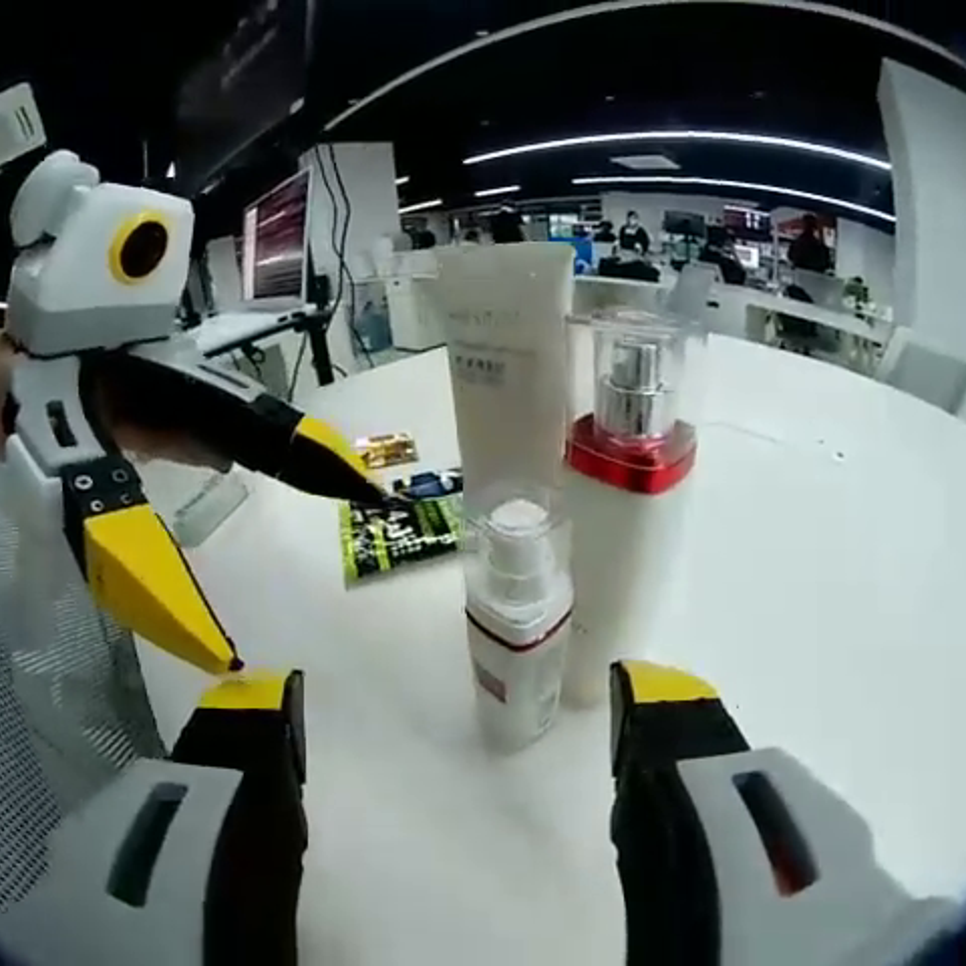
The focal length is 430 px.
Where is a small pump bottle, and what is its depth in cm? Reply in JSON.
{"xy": [518, 624], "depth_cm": 11.6}
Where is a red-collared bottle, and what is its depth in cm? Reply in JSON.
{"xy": [624, 524], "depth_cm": 12.3}
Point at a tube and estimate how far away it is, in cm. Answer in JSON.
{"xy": [508, 373], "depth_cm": 14.9}
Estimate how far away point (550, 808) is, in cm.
13.5
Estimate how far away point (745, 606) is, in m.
0.208
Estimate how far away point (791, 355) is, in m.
0.709
